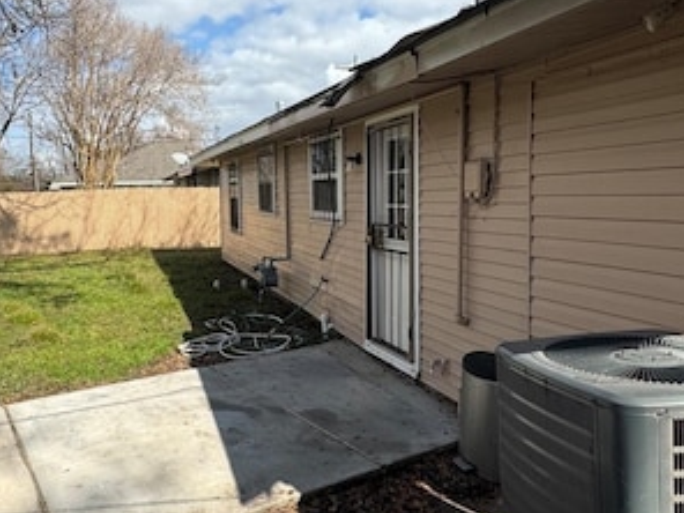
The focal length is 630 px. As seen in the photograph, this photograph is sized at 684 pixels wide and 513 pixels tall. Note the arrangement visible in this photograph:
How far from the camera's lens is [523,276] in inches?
165

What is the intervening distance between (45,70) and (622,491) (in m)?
23.2

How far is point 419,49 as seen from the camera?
4037 mm

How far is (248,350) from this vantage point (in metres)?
6.58

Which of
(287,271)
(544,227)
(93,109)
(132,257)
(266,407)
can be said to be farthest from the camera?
(93,109)

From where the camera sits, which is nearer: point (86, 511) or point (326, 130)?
point (86, 511)

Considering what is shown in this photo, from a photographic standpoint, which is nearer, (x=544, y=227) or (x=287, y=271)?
(x=544, y=227)

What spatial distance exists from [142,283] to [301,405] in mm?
6856

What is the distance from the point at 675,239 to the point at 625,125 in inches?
25.0

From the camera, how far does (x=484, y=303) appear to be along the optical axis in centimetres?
463

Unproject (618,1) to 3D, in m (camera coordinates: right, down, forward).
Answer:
(1.12, -1.07, 2.81)

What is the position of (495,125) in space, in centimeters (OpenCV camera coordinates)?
(99, -88, 441)

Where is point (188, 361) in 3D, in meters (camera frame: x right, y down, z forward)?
(-1.55, 1.03, 6.10)

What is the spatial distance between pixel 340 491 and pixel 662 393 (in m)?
2.21

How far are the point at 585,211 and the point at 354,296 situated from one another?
11.2ft

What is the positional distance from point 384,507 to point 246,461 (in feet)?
2.94

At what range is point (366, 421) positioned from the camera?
4548mm

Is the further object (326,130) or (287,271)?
(287,271)

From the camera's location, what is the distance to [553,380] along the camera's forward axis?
1939mm

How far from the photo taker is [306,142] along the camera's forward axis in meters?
8.14

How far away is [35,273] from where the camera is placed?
39.8 ft

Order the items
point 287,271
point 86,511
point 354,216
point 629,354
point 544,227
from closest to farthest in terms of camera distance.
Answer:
point 629,354 < point 86,511 < point 544,227 < point 354,216 < point 287,271

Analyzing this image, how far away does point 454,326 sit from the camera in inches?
195
